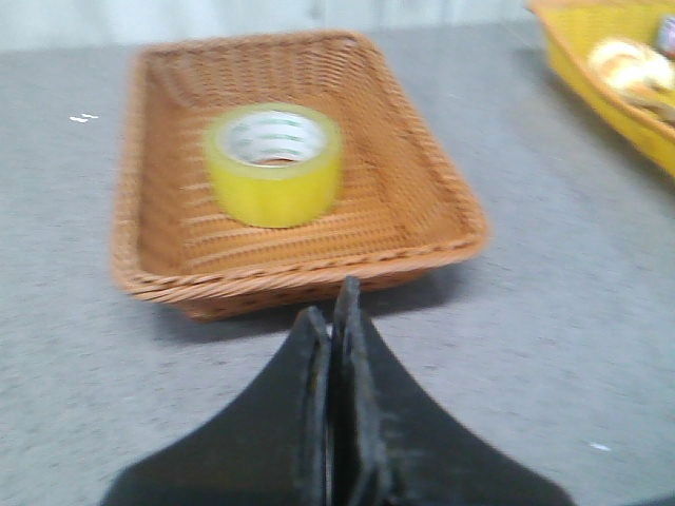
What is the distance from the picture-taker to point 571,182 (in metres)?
0.49

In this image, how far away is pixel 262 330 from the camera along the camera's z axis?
1.162 ft

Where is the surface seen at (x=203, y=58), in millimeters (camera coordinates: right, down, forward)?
(-138, -175, 531)

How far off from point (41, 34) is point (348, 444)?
0.74m

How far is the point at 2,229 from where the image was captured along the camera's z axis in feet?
1.38

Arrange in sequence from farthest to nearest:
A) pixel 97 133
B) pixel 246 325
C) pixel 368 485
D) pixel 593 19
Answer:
pixel 593 19
pixel 97 133
pixel 246 325
pixel 368 485

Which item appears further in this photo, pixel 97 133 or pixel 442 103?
pixel 442 103

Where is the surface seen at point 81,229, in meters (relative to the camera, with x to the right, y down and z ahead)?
(-0.209, 0.000, 0.423)

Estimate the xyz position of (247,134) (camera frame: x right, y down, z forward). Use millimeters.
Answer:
(-77, -80, 435)

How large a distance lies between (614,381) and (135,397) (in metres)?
0.30

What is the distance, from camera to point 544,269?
403 mm

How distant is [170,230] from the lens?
391 millimetres

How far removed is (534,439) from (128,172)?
318mm

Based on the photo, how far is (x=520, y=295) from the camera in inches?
15.08

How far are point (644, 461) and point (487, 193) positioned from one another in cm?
24.6

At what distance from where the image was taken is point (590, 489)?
0.28 m

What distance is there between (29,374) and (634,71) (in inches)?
24.26

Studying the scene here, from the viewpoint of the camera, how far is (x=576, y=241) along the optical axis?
42.7 centimetres

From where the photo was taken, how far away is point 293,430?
6.9cm

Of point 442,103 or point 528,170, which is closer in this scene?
point 528,170

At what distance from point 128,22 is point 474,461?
73.1 cm

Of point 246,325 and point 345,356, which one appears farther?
point 246,325

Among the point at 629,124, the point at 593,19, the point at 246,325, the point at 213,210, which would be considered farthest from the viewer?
the point at 593,19
